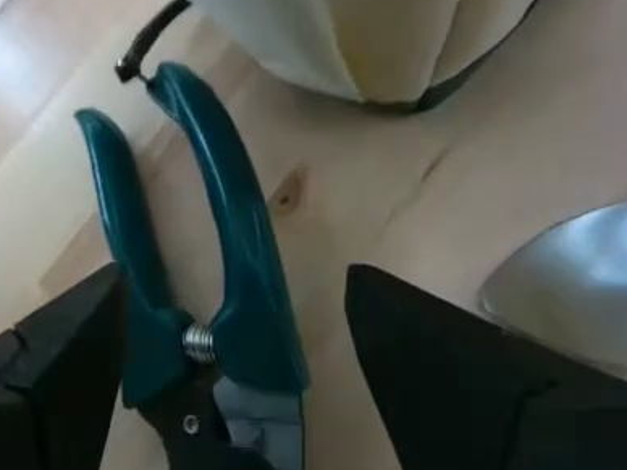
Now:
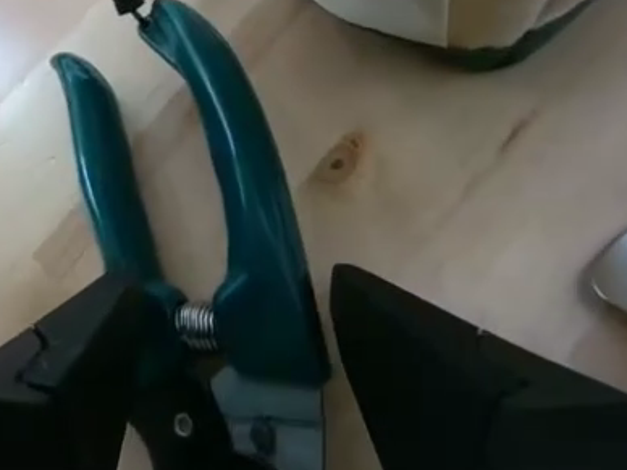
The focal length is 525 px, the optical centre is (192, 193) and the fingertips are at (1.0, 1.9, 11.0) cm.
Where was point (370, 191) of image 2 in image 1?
[315, 220]
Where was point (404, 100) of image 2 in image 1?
[340, 143]
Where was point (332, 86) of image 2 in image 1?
[279, 133]
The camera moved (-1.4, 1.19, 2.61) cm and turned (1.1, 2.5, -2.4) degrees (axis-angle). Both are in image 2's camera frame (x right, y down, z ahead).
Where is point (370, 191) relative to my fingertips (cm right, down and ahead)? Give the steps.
Same point in image 1: (315, 220)
Lens distortion: small
Without the rotation = (315, 220) rotated by (-1.1, -2.5, 2.4) degrees = (290, 234)
Parallax in x = 290 - 370 = -80 px
Pixels from centre = 290 - 192 = 98 px
Depth = (focal length · move right - pixels from centre · move ahead) / parallax = (525 · (-1.4) - 98 · 2.61) / (-80) = (-735 - 255.78) / (-80) = -990.78 / (-80) = 12.4 cm
Right of the camera = (x - centre x) · depth / focal length = (370 - 192) · 12.4 / 525 = 4.2 cm
Down from the camera = (y - centre y) · depth / focal length = (191 - 193) · 12.4 / 525 = 0.0 cm
From the fingertips = (right, down, depth) - fingertips = (4.2, 0.0, 12.4) - (1.0, 1.9, 11.0) = (3.2, -1.9, 1.4) cm
Between the fingers? no
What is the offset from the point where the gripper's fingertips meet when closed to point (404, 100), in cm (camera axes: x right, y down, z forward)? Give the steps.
Same point in image 1: (340, 143)
Lens distortion: small
Without the rotation = (340, 143) rotated by (-1.1, -2.5, 2.4) degrees = (317, 159)
Parallax in x = 317 - 404 = -87 px
Pixels from centre = 317 - 192 = 125 px
Depth = (focal length · move right - pixels from centre · move ahead) / parallax = (525 · (-1.4) - 125 · 2.61) / (-87) = (-735 - 326.25) / (-87) = -1061.25 / (-87) = 12.2 cm
Right of the camera = (x - centre x) · depth / focal length = (404 - 192) · 12.2 / 525 = 4.9 cm
Down from the camera = (y - centre y) · depth / focal length = (100 - 193) · 12.2 / 525 = -2.2 cm
From the fingertips = (right, down, depth) - fingertips = (4.9, -2.2, 12.2) - (1.0, 1.9, 11.0) = (3.9, -4.1, 1.2) cm
Between the fingers? no
